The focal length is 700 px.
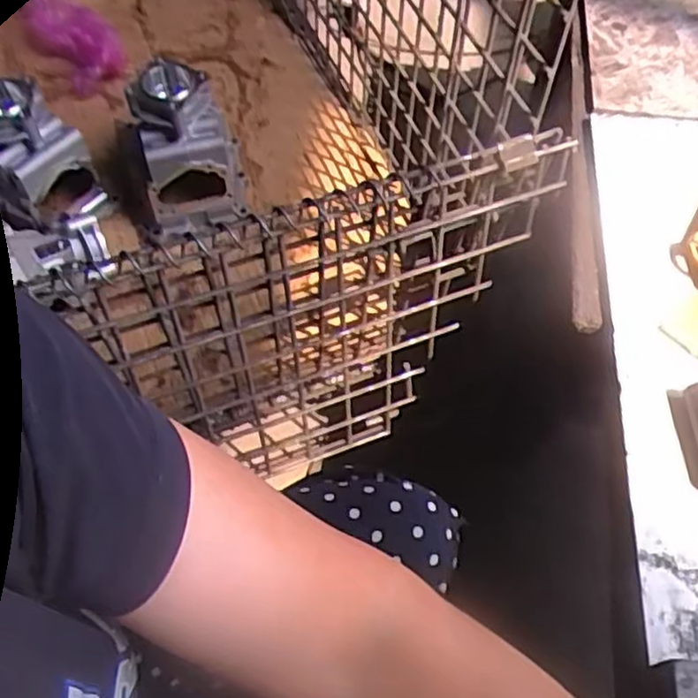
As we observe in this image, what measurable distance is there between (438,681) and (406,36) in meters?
0.811

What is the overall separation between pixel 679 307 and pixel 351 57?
0.738m

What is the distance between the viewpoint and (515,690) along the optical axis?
0.324 meters

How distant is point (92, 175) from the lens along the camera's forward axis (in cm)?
100.5

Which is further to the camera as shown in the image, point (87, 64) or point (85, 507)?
point (87, 64)

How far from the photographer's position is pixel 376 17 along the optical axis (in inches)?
37.56

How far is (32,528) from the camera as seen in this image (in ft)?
0.723

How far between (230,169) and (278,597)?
0.805 metres

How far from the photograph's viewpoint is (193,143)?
0.943m

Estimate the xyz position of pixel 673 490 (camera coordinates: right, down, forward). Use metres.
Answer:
(0.240, 0.105, 0.519)

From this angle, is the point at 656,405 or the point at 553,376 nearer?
the point at 656,405

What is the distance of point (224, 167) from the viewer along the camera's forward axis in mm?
975

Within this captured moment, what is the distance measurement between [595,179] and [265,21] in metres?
0.768

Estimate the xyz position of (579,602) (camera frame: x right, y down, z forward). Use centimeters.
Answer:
(31.5, 34.6, 96.1)

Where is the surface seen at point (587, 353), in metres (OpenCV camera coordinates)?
(0.305, 0.006, 0.901)

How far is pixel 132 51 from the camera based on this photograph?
1240 millimetres

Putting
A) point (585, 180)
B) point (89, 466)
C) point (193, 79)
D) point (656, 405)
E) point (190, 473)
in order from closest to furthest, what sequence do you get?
point (89, 466) → point (190, 473) → point (656, 405) → point (585, 180) → point (193, 79)

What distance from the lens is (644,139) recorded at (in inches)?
29.07

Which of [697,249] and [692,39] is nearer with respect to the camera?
[697,249]

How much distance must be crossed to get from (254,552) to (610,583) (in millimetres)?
812

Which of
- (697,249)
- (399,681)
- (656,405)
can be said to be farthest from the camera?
(697,249)

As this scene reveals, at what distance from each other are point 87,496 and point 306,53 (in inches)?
44.74

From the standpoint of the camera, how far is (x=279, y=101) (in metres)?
1.172
